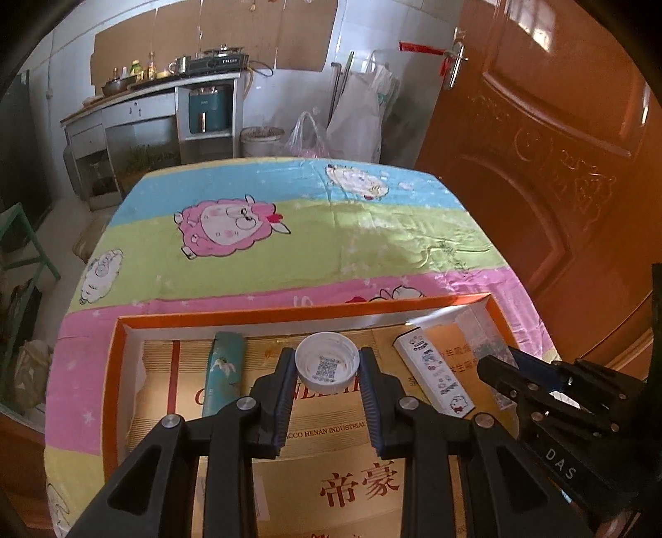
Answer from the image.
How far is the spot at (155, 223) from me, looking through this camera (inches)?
9.4 inches
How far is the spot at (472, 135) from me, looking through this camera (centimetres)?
54.7 centimetres
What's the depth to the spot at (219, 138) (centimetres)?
118.8 centimetres
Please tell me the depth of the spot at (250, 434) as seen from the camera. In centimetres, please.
6.8 centimetres
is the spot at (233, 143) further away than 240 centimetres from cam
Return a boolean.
false
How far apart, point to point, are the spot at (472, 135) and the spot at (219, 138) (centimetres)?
130.3 centimetres
